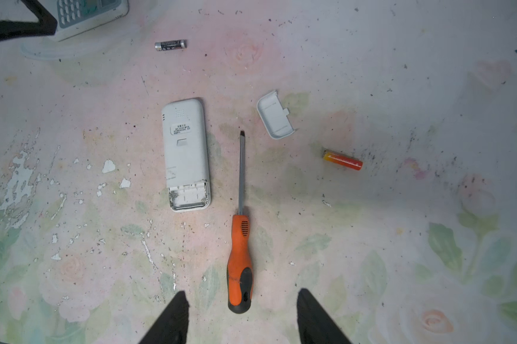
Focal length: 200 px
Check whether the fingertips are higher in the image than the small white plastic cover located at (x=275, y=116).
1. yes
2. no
2. no
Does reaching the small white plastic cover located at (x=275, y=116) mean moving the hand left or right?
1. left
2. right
2. right
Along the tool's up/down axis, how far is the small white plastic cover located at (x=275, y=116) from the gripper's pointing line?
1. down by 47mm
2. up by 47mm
2. up by 47mm
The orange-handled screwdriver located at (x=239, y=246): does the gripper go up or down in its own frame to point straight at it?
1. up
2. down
2. down
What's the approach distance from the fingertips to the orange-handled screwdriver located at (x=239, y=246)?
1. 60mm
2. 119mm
2. 119mm
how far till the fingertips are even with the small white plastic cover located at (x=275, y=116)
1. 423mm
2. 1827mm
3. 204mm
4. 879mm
3. 204mm
